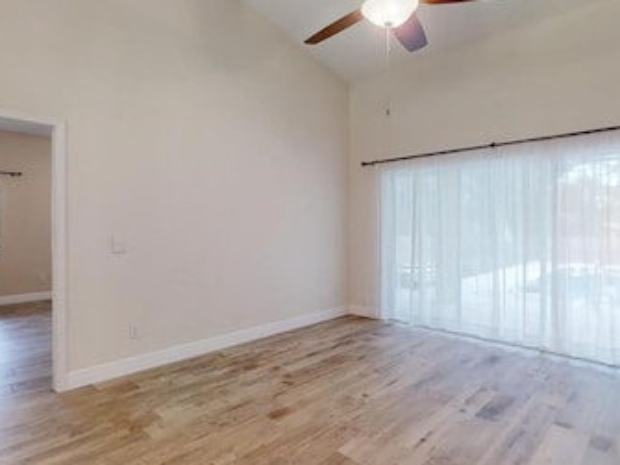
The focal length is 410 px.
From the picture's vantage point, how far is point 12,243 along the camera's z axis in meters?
6.55

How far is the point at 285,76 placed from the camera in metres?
4.84

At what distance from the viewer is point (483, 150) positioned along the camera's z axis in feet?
14.7

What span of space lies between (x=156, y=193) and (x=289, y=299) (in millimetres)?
2076

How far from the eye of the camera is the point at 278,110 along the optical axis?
476 cm

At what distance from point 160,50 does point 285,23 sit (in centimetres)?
160

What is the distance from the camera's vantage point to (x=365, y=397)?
121 inches

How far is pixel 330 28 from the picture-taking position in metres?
2.91

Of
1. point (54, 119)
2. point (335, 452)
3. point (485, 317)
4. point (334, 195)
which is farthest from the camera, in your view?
point (334, 195)

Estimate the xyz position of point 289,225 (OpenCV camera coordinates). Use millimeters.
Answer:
(-274, -97, 4941)

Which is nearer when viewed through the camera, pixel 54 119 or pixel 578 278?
pixel 54 119

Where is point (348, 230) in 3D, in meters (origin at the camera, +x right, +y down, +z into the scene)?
(0.50, -0.04, 5.78)

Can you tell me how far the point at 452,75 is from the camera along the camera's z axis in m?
4.73

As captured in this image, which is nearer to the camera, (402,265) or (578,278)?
(578,278)

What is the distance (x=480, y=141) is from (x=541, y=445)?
3035 mm

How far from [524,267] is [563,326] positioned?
0.62m

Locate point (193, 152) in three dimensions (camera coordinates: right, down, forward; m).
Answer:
(-1.14, -0.77, 3.90)

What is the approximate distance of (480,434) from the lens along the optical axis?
8.53 ft

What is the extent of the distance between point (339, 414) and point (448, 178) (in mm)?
3018

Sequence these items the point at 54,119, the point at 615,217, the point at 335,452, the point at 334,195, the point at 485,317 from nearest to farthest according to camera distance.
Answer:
1. the point at 335,452
2. the point at 54,119
3. the point at 615,217
4. the point at 485,317
5. the point at 334,195

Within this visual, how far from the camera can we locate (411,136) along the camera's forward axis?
16.7 feet

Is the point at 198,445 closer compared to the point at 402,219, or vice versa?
the point at 198,445

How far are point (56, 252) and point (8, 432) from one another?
123cm
